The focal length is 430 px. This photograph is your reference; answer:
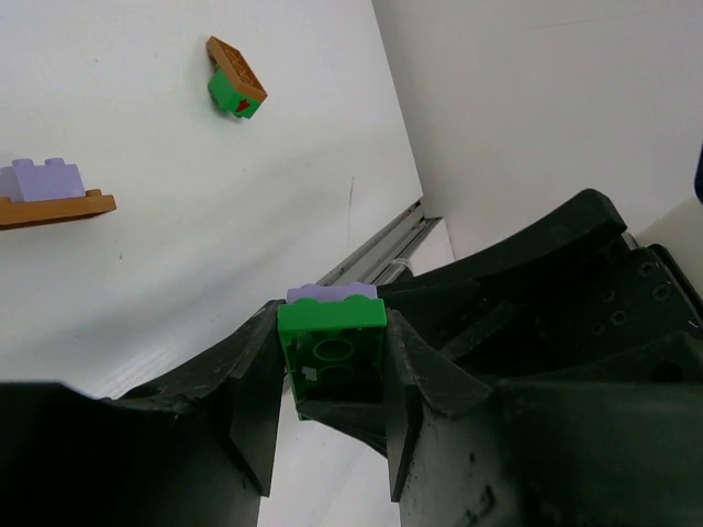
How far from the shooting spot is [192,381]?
0.08 meters

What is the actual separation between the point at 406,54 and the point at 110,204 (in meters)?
0.60

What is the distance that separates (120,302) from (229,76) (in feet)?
0.67

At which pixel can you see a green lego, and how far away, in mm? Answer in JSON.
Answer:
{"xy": [332, 344], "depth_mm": 137}

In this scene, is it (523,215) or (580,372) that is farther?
(523,215)

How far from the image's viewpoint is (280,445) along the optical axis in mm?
395

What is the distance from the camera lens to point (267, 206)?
0.42 m

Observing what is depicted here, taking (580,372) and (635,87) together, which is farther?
(635,87)

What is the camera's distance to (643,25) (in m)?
0.56

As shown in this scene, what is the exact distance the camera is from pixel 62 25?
0.28m

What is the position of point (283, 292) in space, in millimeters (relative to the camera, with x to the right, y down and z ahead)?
(-67, 25, 428)

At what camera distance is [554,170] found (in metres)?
0.68

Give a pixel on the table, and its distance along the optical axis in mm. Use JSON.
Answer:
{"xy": [209, 209], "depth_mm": 360}

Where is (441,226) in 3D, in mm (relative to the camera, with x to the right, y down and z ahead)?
(163, -74, 786)

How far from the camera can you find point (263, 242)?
411 millimetres

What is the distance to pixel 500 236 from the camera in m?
0.76

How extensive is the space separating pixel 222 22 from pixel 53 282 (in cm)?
27.9

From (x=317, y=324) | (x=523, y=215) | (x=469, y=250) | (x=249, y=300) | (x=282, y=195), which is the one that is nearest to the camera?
(x=317, y=324)

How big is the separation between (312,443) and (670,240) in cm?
37.2
